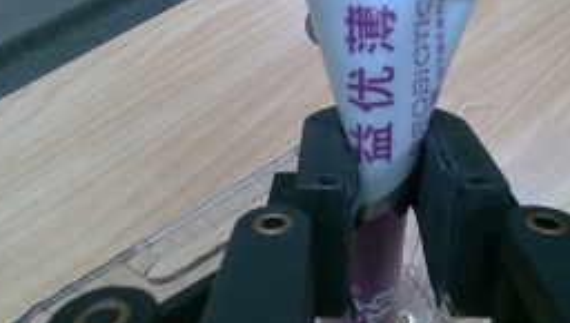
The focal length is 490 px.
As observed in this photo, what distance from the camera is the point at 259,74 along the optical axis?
0.282m

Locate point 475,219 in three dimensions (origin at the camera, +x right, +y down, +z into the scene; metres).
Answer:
(0.031, 0.009, 0.076)

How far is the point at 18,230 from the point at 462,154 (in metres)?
0.241

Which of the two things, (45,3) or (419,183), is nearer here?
(419,183)

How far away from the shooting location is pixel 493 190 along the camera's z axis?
74 mm

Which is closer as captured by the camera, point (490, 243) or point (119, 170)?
point (490, 243)

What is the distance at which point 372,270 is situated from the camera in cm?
10.0

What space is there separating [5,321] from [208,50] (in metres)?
0.171

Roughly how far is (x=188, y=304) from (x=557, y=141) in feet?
0.730

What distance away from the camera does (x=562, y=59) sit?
253mm

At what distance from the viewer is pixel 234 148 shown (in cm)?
26.1

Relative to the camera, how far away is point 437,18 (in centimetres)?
7.6

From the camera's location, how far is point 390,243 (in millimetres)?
98

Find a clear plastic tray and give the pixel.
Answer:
(183, 239)

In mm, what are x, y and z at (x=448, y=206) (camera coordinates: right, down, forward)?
(27, 7, 78)

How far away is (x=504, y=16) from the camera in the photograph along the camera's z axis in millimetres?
274

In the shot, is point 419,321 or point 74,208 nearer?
point 419,321

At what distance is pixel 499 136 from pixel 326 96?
0.095m
